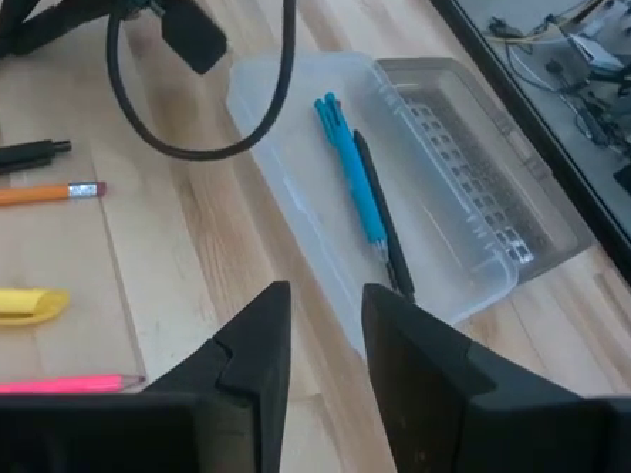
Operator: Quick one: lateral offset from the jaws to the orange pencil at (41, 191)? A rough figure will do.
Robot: Estimate: 14 cm to the left.
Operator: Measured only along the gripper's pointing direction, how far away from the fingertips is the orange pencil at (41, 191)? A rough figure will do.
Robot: About 14 cm.
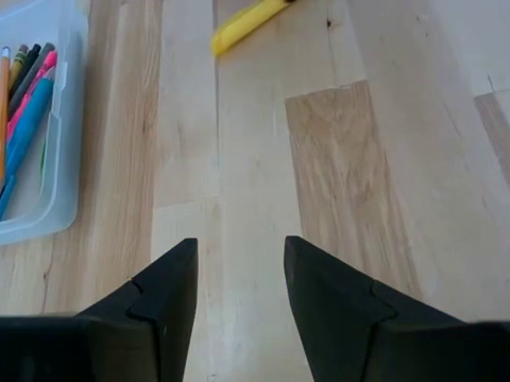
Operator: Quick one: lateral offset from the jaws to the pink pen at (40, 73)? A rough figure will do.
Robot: Estimate: 16 cm to the left.
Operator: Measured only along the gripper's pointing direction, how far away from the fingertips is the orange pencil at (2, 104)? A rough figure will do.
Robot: About 20 cm.
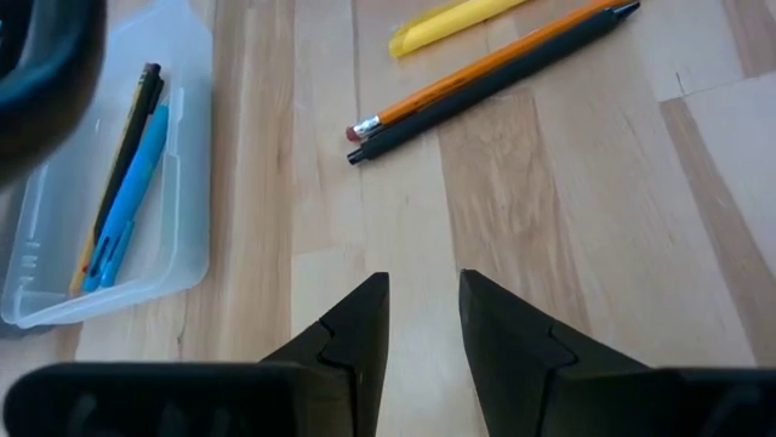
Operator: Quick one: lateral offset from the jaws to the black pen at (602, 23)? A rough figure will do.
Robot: Estimate: 8 cm to the right.
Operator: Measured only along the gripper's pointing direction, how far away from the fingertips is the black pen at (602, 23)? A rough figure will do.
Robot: About 9 cm.
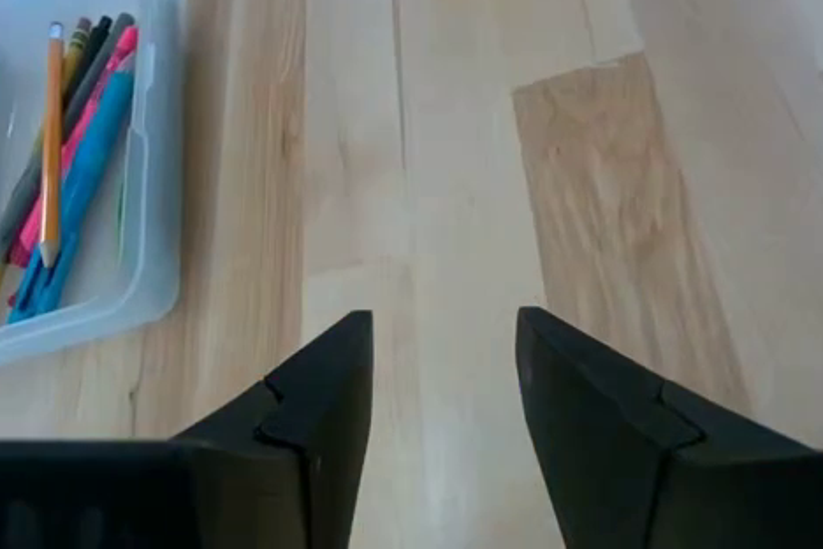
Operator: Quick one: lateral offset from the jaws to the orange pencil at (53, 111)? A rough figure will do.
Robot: Estimate: 19 cm to the left.
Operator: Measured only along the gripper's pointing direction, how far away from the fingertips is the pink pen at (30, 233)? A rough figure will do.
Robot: About 15 cm.
